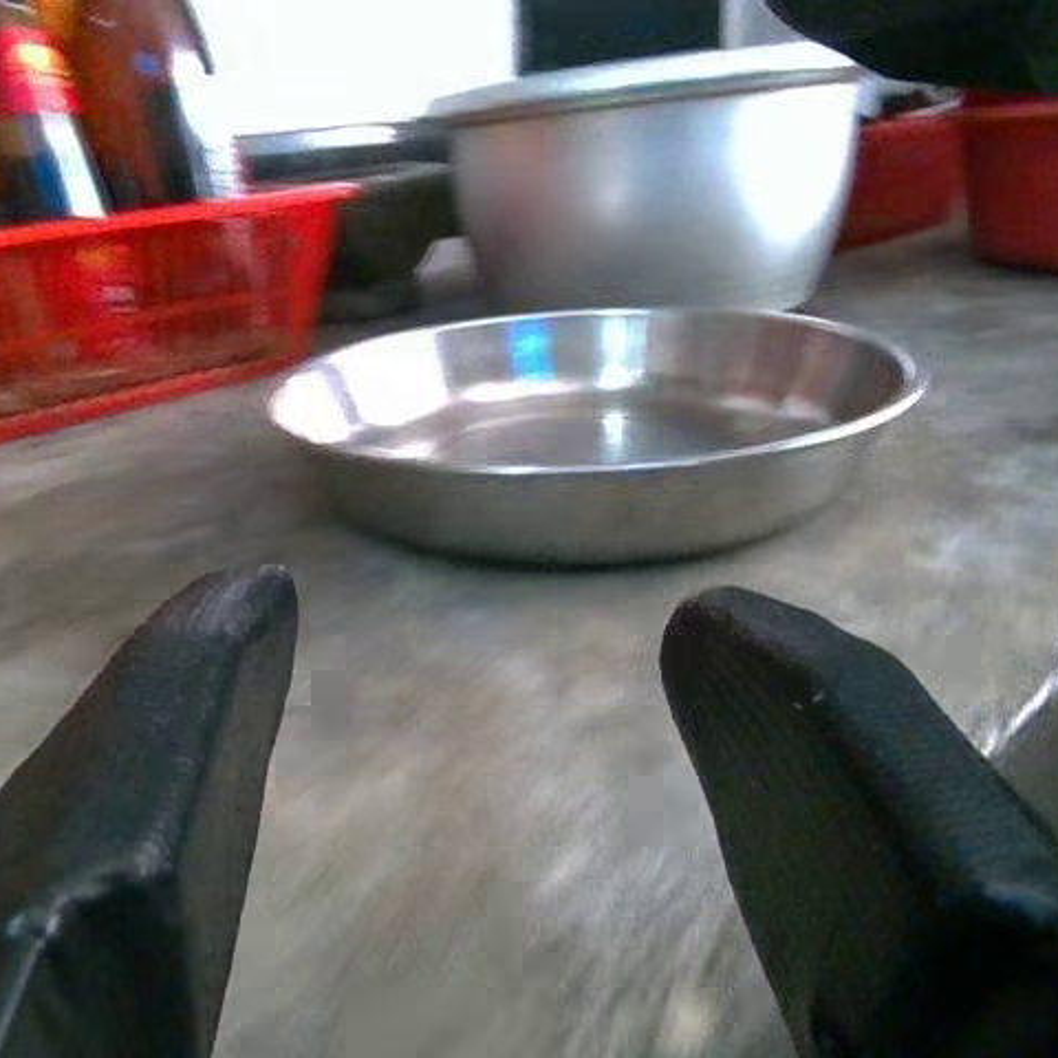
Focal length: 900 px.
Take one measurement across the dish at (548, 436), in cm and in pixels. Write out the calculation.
Physical size: about 14.4 cm
Opposite edges: (289, 436), (876, 436)
Apparent size = 876 - 289 = 587 px
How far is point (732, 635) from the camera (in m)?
0.088
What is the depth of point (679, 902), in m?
0.128
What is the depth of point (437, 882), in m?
0.135
